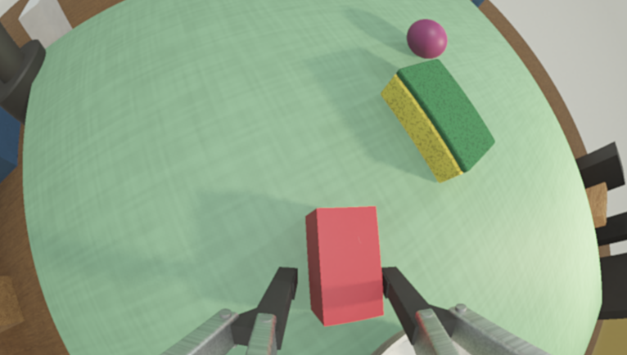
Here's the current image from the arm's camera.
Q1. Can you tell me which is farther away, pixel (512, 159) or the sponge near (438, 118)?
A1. pixel (512, 159)

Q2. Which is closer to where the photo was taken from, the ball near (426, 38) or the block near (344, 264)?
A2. the block

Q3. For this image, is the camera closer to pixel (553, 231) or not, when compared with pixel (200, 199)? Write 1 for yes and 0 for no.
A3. 0

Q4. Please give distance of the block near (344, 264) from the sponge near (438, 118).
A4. 11.4 centimeters

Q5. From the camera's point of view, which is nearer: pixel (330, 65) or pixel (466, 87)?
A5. pixel (330, 65)

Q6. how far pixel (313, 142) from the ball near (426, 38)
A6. 14.8 centimeters

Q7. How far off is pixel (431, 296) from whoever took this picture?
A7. 14.2 centimeters

